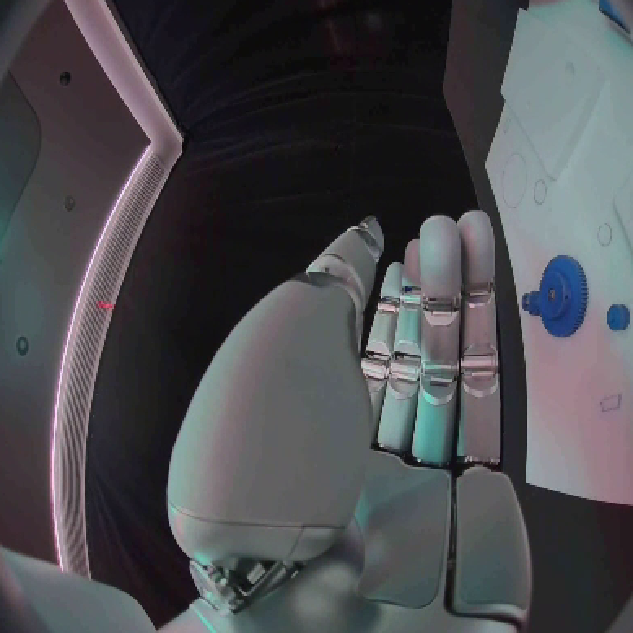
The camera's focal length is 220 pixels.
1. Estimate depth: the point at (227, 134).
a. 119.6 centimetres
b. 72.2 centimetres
a
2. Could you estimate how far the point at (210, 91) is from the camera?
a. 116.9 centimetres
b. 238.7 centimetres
a
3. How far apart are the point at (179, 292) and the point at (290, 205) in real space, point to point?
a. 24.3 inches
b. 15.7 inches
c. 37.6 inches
a
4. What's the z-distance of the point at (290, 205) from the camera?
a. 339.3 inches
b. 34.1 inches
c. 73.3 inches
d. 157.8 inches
b
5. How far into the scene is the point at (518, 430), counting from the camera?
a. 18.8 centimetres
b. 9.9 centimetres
a
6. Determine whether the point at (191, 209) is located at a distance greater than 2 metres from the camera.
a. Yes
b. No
b
